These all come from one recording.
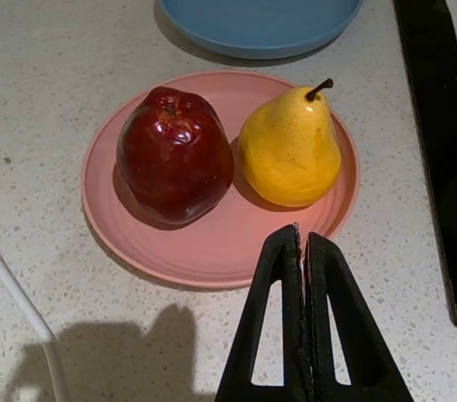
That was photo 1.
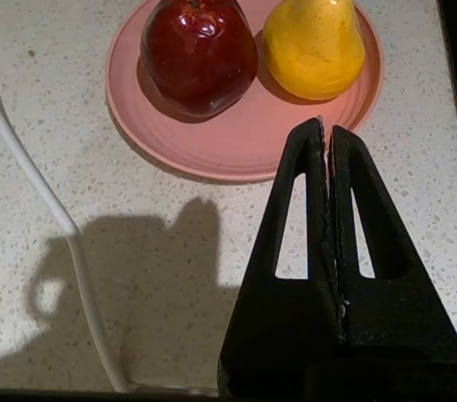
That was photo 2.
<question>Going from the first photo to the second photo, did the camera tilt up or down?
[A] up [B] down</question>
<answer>B</answer>
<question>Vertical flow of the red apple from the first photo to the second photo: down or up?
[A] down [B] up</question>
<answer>B</answer>
